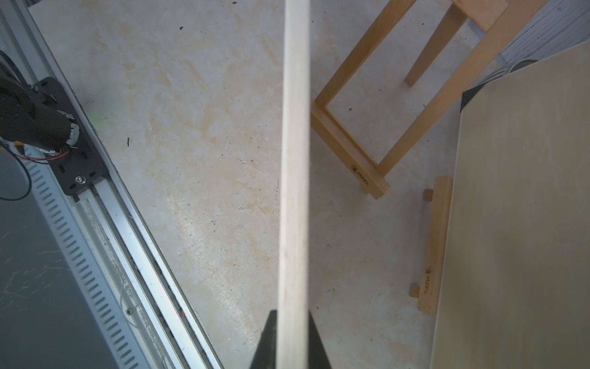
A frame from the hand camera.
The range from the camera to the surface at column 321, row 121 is 33 centimeters.
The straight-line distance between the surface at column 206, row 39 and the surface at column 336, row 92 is 27 centimeters.
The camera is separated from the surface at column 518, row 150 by 25 centimeters.
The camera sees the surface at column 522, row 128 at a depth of 25 centimeters.
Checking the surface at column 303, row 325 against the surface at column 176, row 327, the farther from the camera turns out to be the surface at column 176, row 327.
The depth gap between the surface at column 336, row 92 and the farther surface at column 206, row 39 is 7 centimeters.
